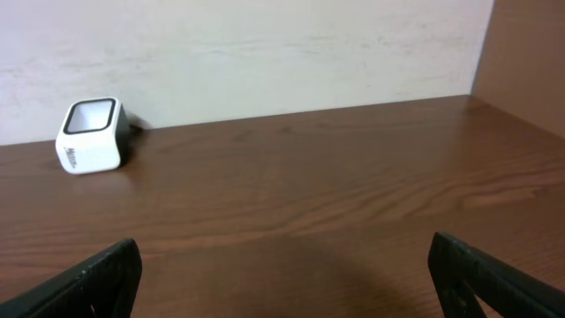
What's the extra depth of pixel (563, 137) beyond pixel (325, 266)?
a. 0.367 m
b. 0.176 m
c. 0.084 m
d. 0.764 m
b
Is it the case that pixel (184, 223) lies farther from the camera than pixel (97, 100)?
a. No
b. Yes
a
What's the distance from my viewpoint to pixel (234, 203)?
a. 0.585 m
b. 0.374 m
b
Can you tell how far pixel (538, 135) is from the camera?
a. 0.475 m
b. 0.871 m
a
